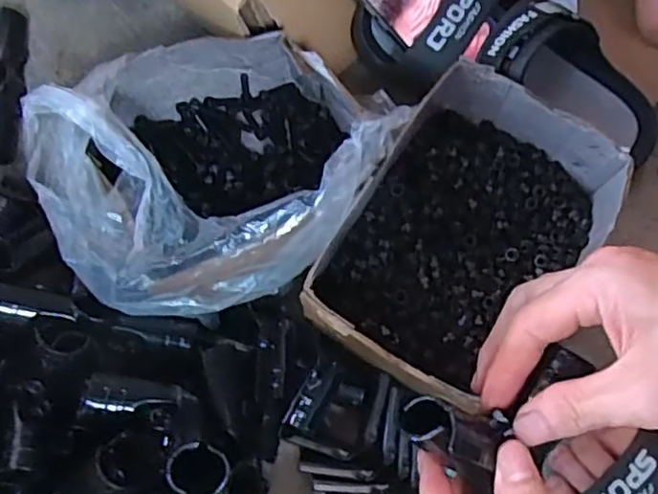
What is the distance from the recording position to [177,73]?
0.492m

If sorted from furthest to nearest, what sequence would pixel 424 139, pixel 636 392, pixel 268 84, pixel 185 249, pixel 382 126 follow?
pixel 268 84
pixel 424 139
pixel 382 126
pixel 185 249
pixel 636 392

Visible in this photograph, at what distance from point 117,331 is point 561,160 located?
1.098ft

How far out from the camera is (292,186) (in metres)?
0.513

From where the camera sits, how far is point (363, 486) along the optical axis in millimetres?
434

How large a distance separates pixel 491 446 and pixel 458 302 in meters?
0.169

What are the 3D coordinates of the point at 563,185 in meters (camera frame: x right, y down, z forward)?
(0.172, -0.045, 0.478)

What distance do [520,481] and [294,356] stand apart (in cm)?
20.9

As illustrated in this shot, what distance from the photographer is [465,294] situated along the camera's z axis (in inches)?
17.77

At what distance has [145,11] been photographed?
0.584 m

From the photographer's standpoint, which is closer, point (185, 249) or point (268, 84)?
point (185, 249)

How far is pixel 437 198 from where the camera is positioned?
47.7cm

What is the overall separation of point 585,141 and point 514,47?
8.2 centimetres

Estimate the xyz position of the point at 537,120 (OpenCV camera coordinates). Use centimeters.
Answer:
(14.8, -9.0, 46.3)

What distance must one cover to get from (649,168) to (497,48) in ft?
0.604

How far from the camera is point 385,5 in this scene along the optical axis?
1.552 ft

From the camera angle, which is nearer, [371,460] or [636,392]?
[636,392]

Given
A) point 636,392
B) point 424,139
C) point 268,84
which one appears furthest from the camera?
point 268,84

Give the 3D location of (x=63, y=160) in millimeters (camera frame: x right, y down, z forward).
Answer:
(-169, -55, 416)

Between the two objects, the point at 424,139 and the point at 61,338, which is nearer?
the point at 61,338

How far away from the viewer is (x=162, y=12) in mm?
582

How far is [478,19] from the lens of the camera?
48.5cm

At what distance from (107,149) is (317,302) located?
15.9 cm
